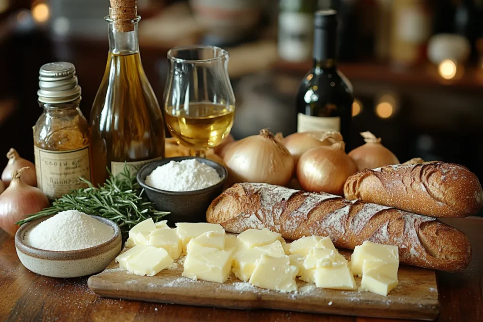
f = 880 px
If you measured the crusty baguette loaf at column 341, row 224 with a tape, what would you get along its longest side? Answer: 31.8 centimetres
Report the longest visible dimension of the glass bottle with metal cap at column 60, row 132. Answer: 17.4 centimetres
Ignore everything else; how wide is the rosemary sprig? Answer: 8.2 centimetres
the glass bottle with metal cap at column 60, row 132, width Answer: 7.2 centimetres
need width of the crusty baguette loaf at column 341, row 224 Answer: 5.6 centimetres
